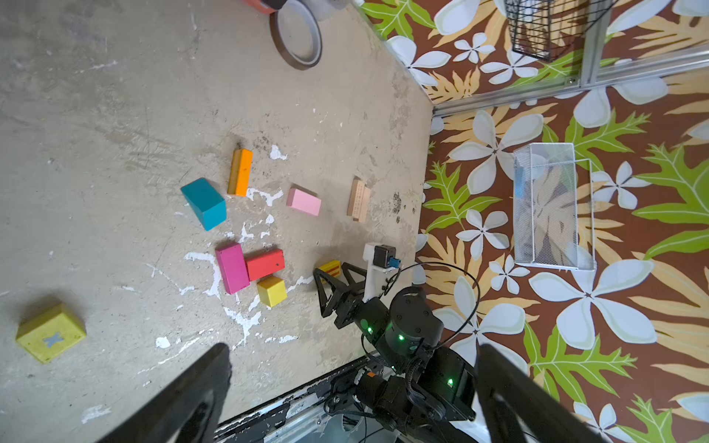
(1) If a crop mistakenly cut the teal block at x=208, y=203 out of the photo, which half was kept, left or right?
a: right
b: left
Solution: a
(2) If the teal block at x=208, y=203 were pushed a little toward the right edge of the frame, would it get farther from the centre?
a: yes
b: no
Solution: b
